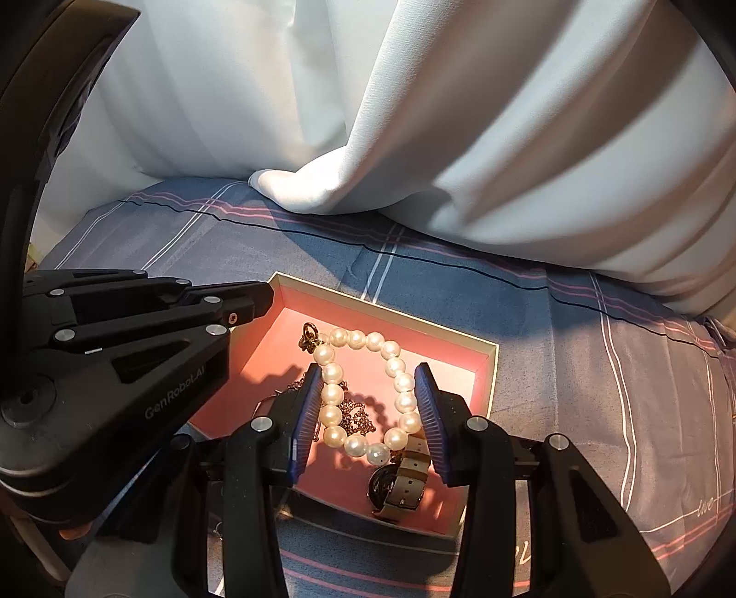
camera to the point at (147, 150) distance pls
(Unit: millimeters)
roughly 372 millimeters
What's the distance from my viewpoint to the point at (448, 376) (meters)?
roughly 0.239 meters
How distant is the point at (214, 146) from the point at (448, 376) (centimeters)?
roughly 46.3 centimeters
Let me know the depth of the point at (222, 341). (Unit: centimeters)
roughly 7.7 centimeters
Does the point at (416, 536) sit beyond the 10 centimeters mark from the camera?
yes
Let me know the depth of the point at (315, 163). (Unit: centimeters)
roughly 26.9 centimeters
